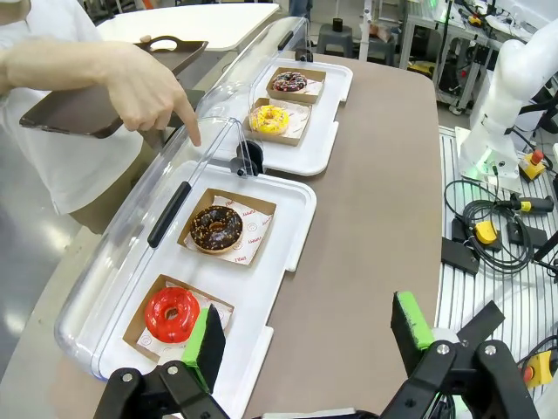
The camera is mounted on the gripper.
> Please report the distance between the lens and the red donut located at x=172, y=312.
approx. 45.5 cm
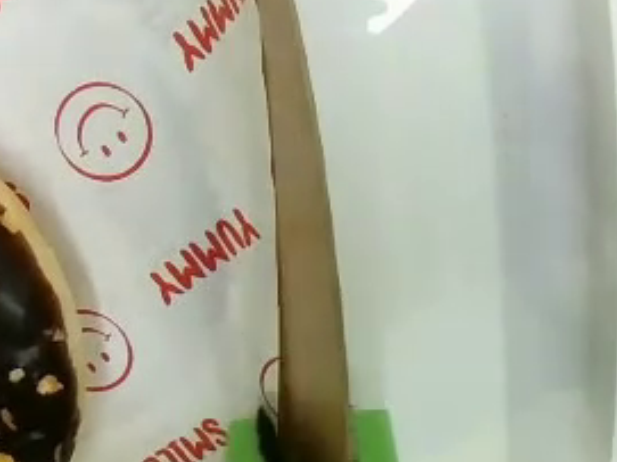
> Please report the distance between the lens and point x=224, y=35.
approx. 13.2 cm
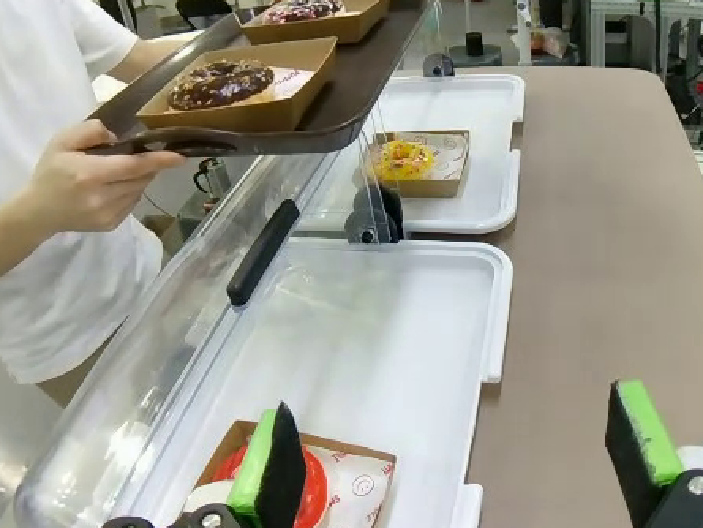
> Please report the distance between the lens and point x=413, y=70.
approx. 102.3 cm
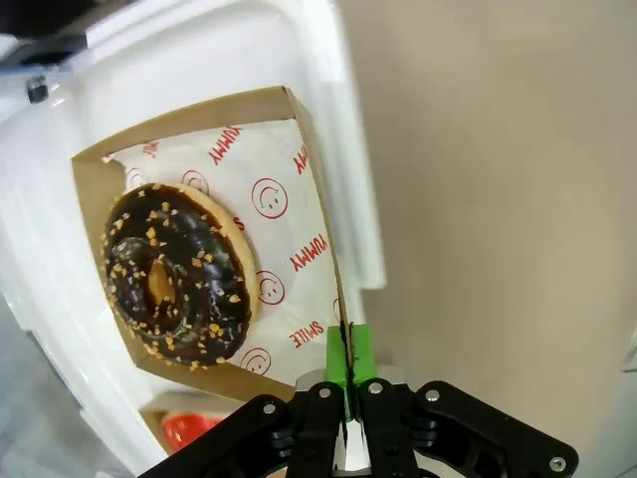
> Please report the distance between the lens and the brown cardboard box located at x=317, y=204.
approx. 14.8 cm
